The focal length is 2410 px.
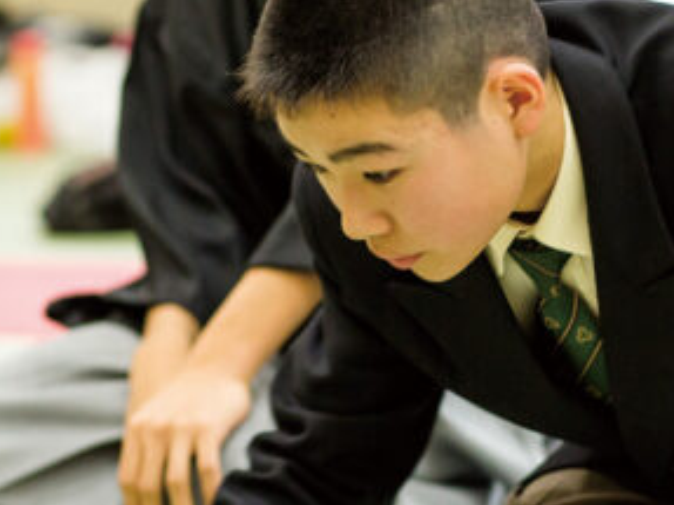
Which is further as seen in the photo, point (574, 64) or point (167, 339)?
point (167, 339)

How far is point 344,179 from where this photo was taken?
2.11 metres

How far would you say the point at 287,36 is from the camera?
2101 mm

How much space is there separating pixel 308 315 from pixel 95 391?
0.47 m

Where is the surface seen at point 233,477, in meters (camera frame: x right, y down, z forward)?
(-0.11, 0.23, 2.49)

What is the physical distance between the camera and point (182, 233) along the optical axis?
3.37m

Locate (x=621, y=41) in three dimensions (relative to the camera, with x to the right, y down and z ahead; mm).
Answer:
(273, -203, 2327)

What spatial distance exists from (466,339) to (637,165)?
0.26 m

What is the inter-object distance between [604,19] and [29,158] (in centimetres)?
709

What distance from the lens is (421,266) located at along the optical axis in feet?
7.20

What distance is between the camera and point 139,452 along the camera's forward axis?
9.60ft

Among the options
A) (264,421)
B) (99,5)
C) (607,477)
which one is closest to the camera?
(607,477)

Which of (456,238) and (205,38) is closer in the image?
(456,238)

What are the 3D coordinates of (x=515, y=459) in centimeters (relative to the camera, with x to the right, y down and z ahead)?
(24, 28, 330)

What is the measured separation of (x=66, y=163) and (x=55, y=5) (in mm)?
2438

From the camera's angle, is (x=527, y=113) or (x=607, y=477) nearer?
(x=527, y=113)

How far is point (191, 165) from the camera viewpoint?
134 inches

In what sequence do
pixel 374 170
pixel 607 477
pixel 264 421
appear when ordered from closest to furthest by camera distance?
1. pixel 374 170
2. pixel 607 477
3. pixel 264 421

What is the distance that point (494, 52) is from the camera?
84.5 inches

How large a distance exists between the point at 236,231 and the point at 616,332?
1.18 m

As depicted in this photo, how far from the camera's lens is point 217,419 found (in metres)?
2.91

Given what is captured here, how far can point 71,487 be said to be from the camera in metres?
3.35

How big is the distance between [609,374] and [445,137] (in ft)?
1.15
